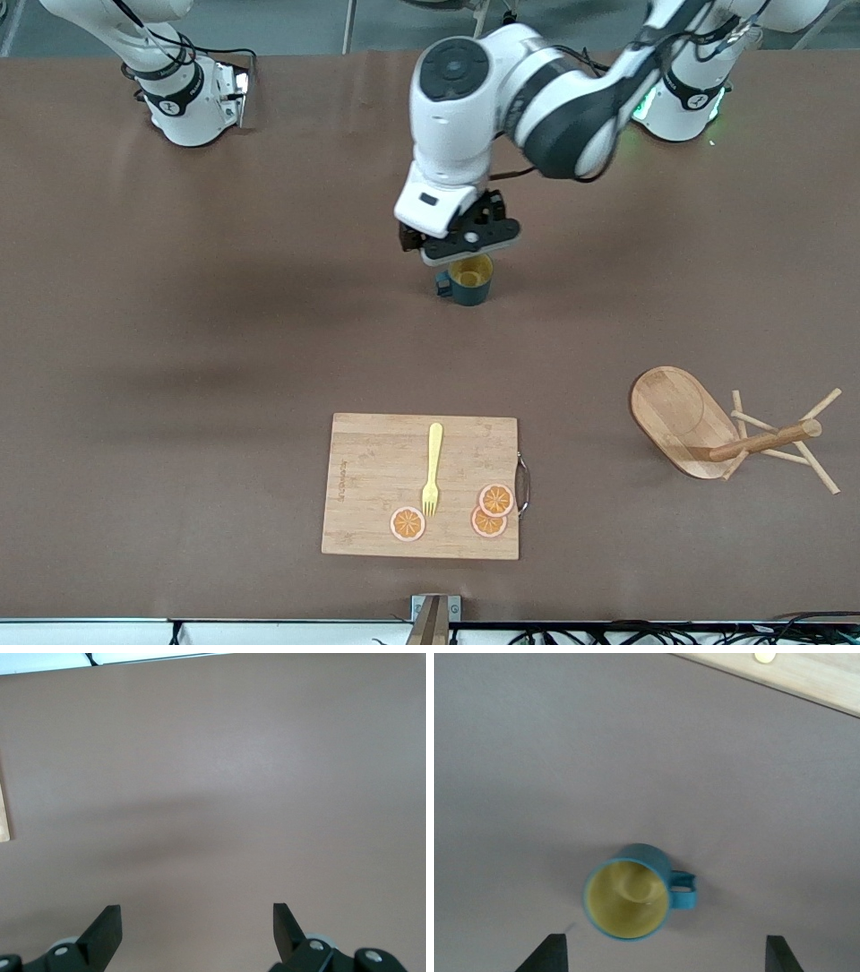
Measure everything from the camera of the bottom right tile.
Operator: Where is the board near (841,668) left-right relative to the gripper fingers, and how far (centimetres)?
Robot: 17.7 cm right
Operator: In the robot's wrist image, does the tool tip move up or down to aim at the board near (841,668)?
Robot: up
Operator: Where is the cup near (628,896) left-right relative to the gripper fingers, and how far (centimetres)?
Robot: 5.8 cm left
